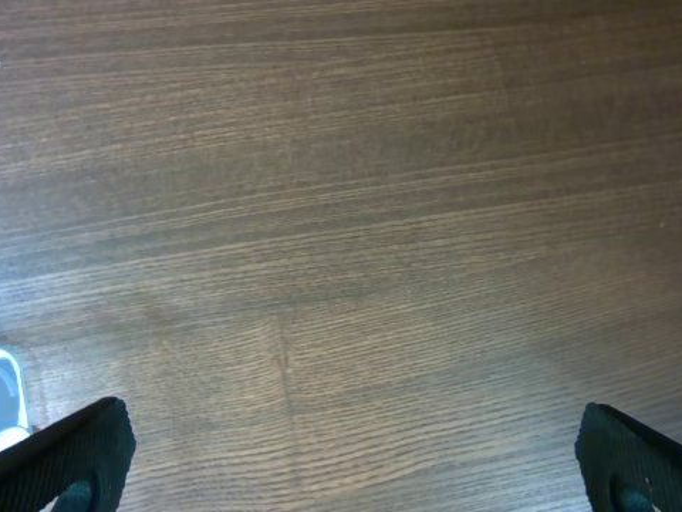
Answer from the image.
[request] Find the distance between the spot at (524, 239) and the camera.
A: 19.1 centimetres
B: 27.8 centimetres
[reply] B
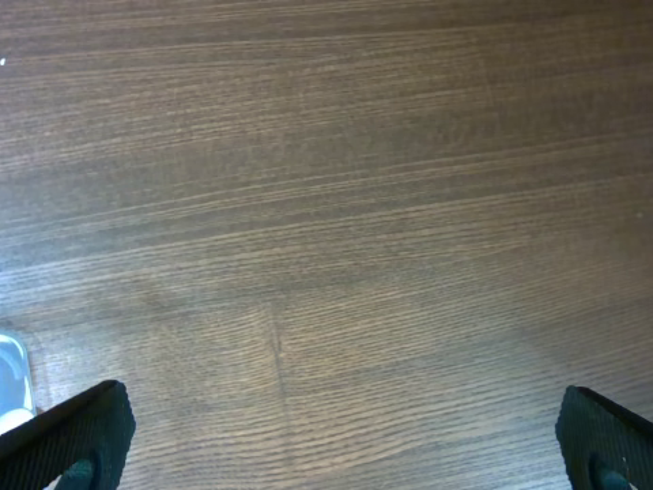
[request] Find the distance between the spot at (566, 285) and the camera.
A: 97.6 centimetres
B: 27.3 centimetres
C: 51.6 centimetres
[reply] B
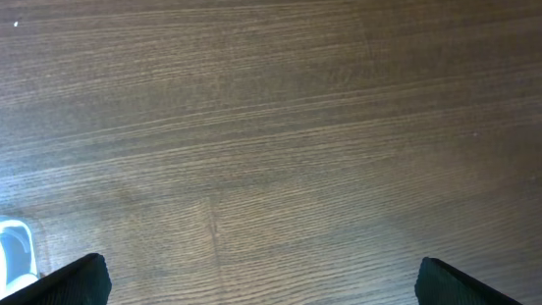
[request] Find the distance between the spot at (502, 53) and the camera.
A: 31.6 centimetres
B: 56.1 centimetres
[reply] A
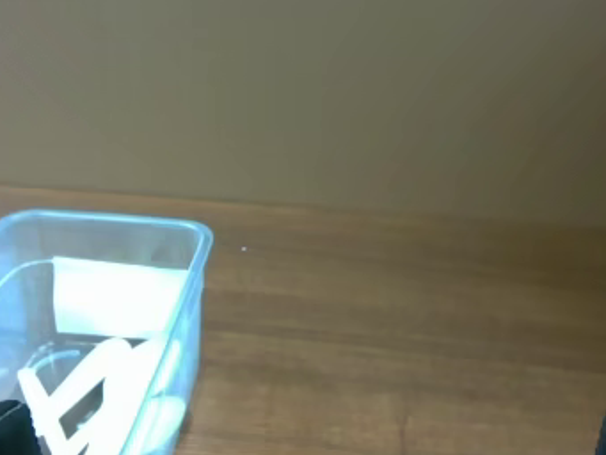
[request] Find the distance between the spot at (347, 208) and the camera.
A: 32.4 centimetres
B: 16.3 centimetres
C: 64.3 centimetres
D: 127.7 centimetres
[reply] C
